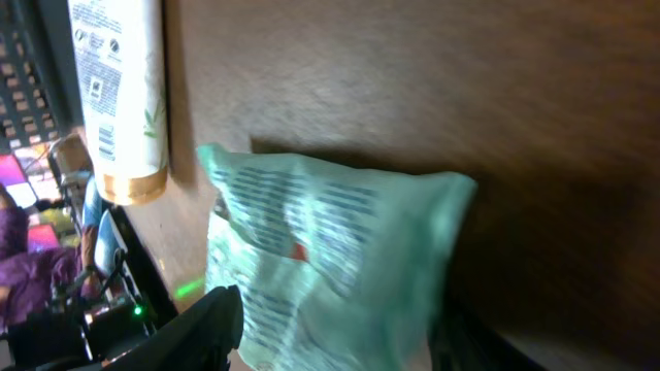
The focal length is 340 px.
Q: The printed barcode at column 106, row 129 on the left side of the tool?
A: Yes.
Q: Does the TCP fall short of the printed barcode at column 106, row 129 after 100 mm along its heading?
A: Yes.
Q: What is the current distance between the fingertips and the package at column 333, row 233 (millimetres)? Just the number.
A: 26
